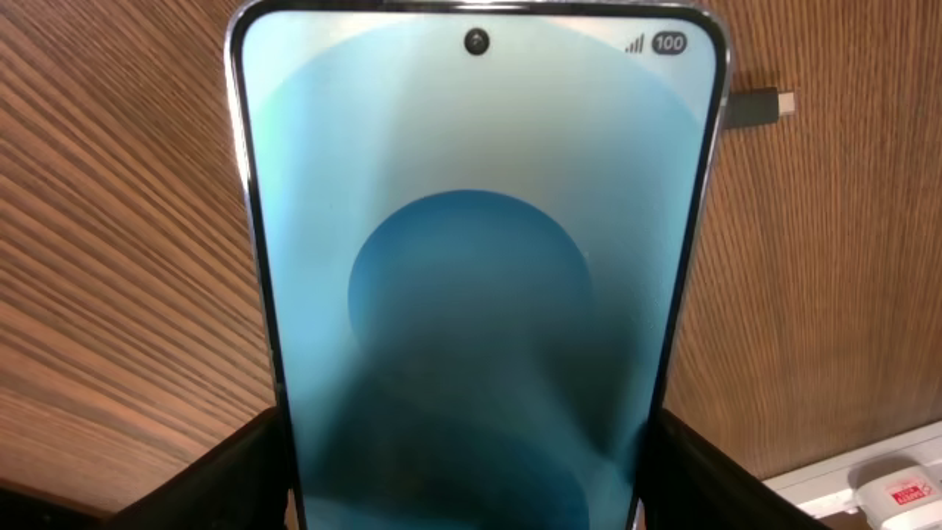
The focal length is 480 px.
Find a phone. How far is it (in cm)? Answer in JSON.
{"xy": [476, 139], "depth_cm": 6.9}
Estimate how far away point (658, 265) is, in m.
0.075
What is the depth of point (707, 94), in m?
0.066
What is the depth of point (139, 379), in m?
0.214
